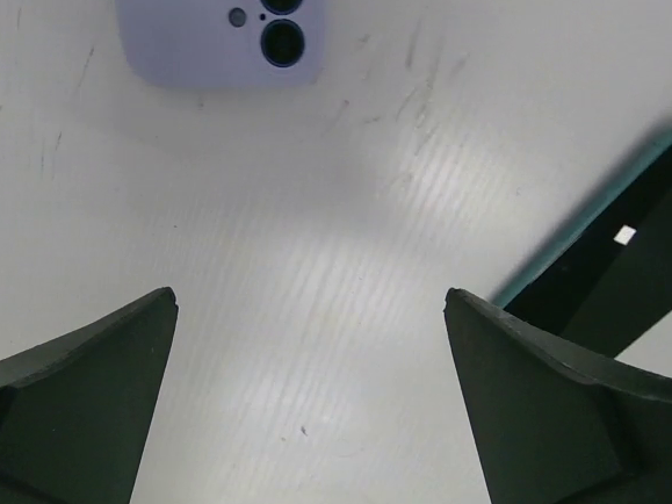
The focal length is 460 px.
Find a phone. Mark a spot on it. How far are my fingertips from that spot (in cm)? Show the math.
Where the fingertips would meet: pixel (310, 297), depth ≈ 14.9 cm
Phone: pixel (204, 23), depth ≈ 16.1 cm
Ahead = object depth - fingertip depth = 16.1 - 14.9 = 1.2 cm
Right of the fingertips ≈ -3.8 cm
Down from the fingertips ≈ -9.6 cm
Distance = √(ahead² + right² + down²) = √(1.2² + (-3.8)² + (-9.6)²) = 10.4 cm
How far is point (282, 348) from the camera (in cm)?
23.3
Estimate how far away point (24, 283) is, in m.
0.22
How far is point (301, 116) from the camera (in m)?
0.18
